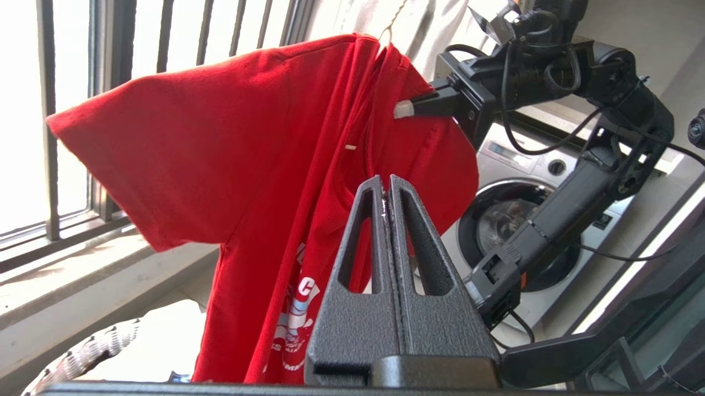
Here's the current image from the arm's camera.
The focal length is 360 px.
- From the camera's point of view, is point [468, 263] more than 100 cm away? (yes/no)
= yes
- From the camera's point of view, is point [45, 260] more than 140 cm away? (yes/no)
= no
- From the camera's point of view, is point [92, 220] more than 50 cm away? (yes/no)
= yes
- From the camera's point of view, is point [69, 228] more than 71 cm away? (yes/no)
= yes
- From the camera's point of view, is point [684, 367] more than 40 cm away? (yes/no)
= no
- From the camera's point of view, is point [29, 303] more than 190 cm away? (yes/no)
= no
